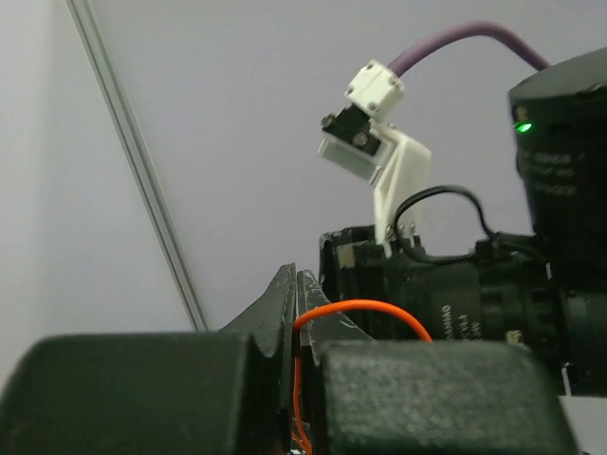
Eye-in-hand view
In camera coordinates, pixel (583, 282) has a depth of 4.8 in.
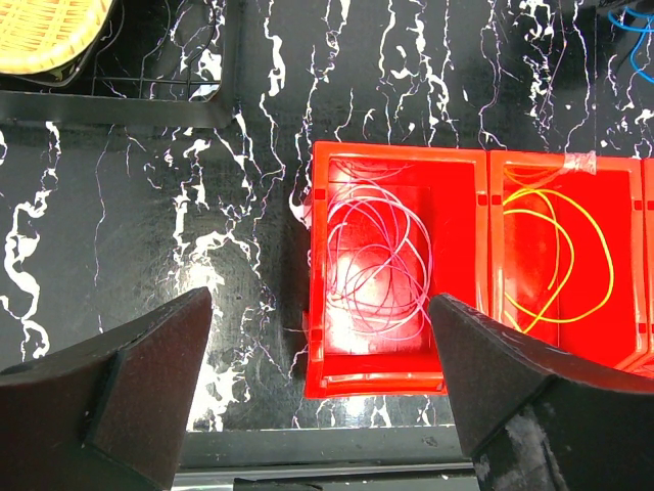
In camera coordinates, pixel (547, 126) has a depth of 14.4 in.
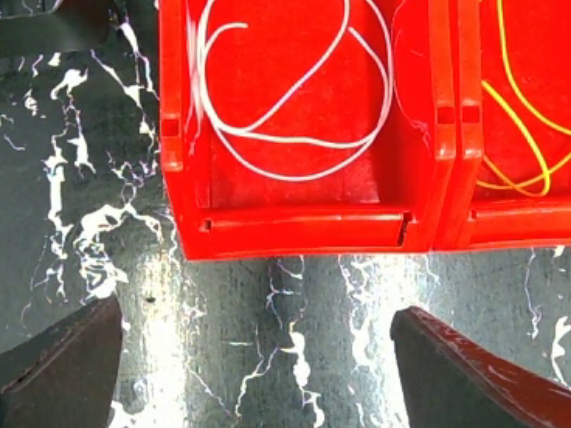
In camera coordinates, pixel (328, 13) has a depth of 12.8 in.
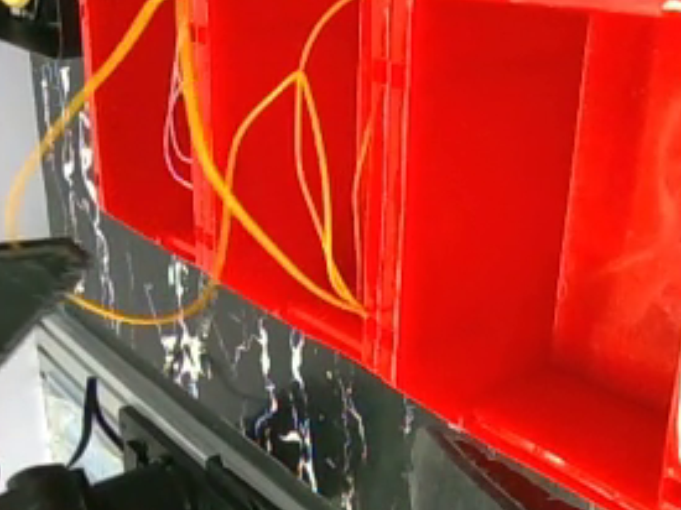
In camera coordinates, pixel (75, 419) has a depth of 34.8 in.
